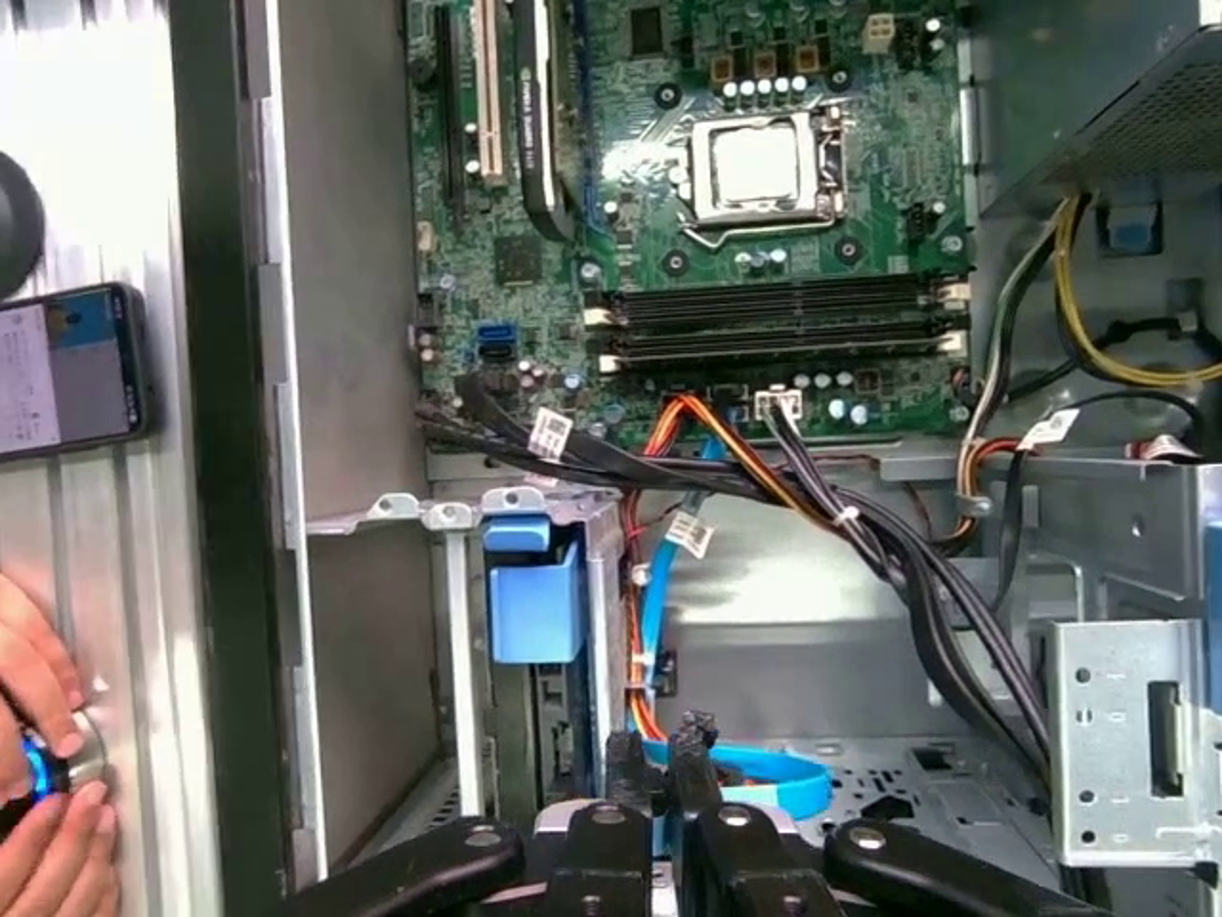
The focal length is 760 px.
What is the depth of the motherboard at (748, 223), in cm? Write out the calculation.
Actual span: about 24.2 cm
Edges: (417, 223), (967, 223)
Apparent span = 967 - 417 = 550 px
Depth = focal length * actual span / apparent span = 760 * 24.2 / 550 = 33.4 cm
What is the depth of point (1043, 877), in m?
0.247
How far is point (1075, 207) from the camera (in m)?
0.303
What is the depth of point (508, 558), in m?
0.208
